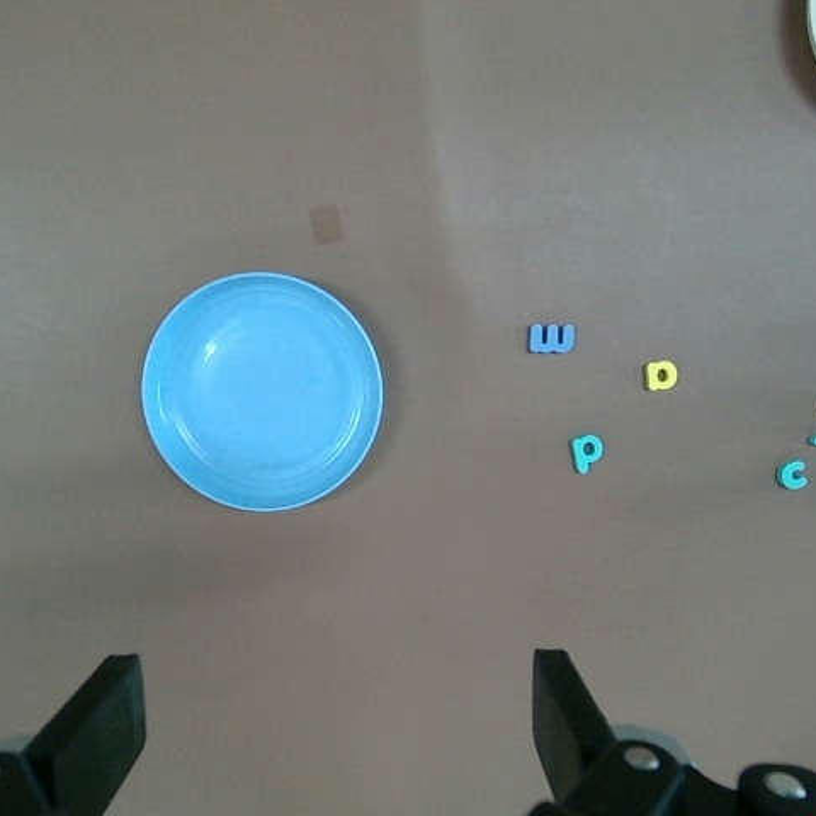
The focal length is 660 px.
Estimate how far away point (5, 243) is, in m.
0.55
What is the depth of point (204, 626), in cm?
59.3
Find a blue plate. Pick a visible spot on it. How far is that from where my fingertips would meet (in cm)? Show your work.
Where the fingertips would meet: pixel (341, 664), depth ≈ 16.4 cm
Blue plate: pixel (262, 373), depth ≈ 55.9 cm
Ahead = object depth - fingertip depth = 55.9 - 16.4 = 39.5 cm
Right of the fingertips ≈ -9.1 cm
Down from the fingertips ≈ -9.8 cm
Total distance = √(ahead² + right² + down²) = √(39.5² + (-9.1)² + (-9.8)²) = 41.7 cm
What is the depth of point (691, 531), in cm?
58.9
